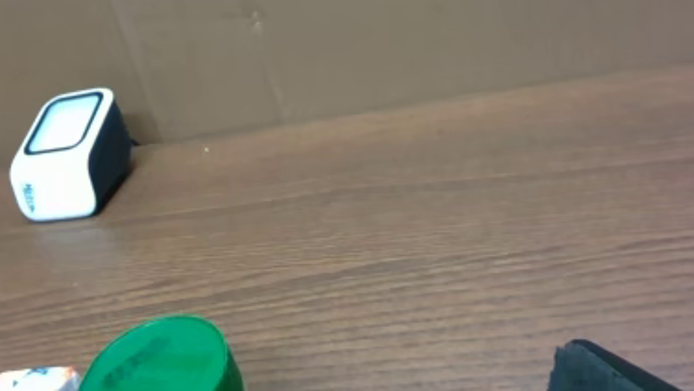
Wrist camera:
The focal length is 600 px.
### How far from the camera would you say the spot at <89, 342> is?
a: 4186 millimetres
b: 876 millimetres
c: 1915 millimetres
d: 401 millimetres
d

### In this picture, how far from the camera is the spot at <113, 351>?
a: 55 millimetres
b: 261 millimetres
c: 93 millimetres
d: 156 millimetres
b

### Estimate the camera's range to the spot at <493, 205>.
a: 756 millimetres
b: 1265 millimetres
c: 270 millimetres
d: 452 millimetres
d

